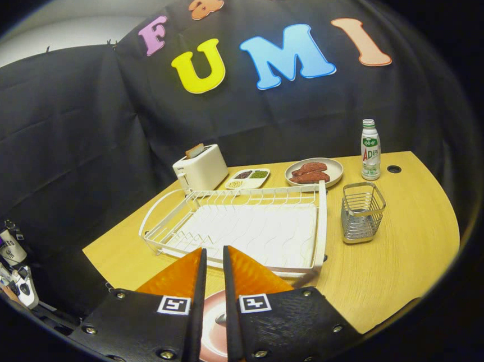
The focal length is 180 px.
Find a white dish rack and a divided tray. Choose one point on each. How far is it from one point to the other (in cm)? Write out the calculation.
White dish rack: pixel (243, 227), depth: about 42.5 cm
Divided tray: pixel (247, 178), depth: about 69.6 cm
Gap across the image: about 14.4 cm
Depth gap = 69.6 - 42.5 = 27.1 cm
Distance = sqrt(gap across the image^2 + depth gap^2) = sqrt(14.4^2 + 27.1^2) = 30.7 cm
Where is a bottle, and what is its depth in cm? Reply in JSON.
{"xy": [370, 149], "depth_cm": 36.4}
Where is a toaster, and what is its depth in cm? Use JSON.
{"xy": [200, 167], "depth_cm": 66.1}
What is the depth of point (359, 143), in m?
0.570
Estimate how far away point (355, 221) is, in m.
0.269
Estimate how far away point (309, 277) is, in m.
0.227
